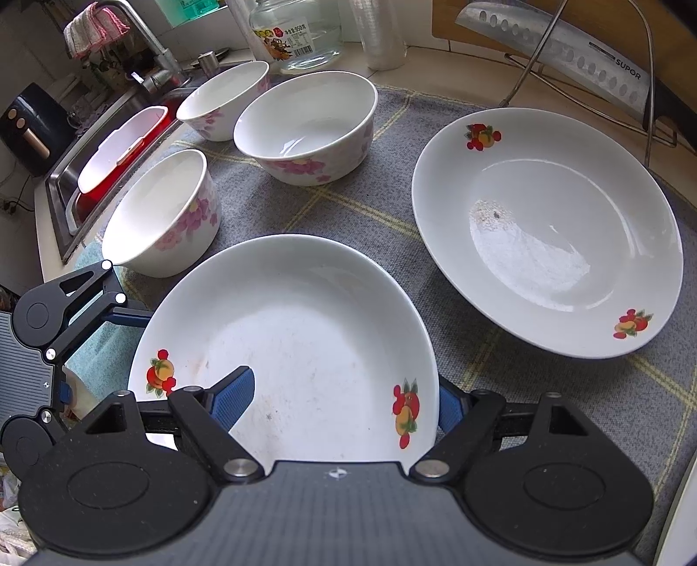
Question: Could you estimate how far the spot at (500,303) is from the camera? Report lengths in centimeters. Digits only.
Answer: 14.4

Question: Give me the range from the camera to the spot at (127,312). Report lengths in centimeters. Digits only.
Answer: 17.8

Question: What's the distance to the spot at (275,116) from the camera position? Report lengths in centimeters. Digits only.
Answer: 23.7

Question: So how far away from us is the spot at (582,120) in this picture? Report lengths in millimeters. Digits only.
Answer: 200

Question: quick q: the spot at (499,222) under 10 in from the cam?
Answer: yes

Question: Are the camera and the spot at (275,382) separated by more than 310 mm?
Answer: no

